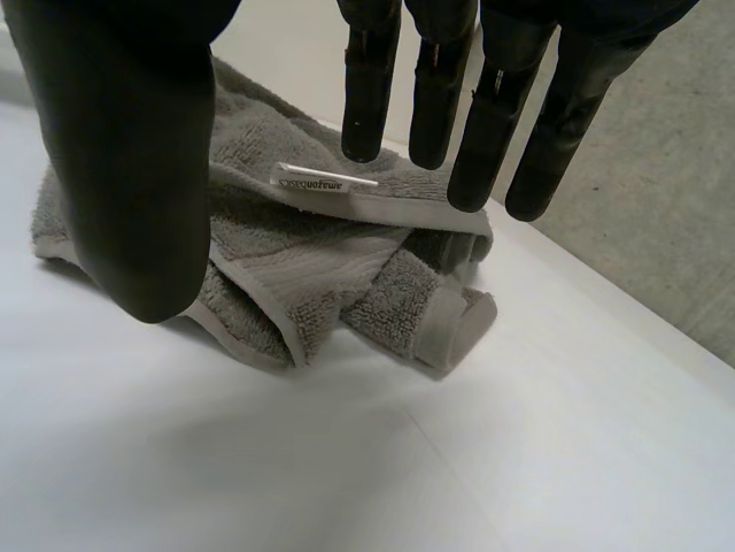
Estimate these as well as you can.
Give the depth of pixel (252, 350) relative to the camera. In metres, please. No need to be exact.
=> 0.19 metres
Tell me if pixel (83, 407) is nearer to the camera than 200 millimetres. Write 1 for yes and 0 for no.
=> 1
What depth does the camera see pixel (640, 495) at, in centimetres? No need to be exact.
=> 24 centimetres
